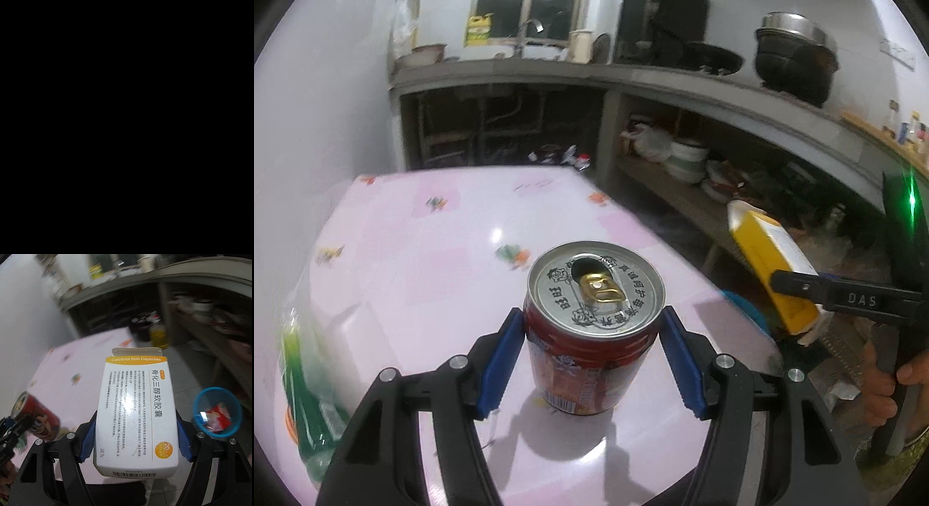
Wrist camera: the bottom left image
The surface at (x=174, y=377) is at a depth of 33.8 in.
The floor seen at (x=186, y=374) has a depth from the camera of 33.1 in.
In camera coordinates, the surface at (x=140, y=308) has a depth of 51.4 in.
The z-distance from the camera to the surface at (x=149, y=384) is 4.5 in.
In the comparison between the surface at (x=144, y=420) and the surface at (x=148, y=286), the closer to the camera is the surface at (x=144, y=420).
Of the surface at (x=183, y=357) and the surface at (x=79, y=376), the camera is farther from the surface at (x=183, y=357).
The surface at (x=149, y=384) and the floor seen at (x=186, y=374) are 33.6 in apart.
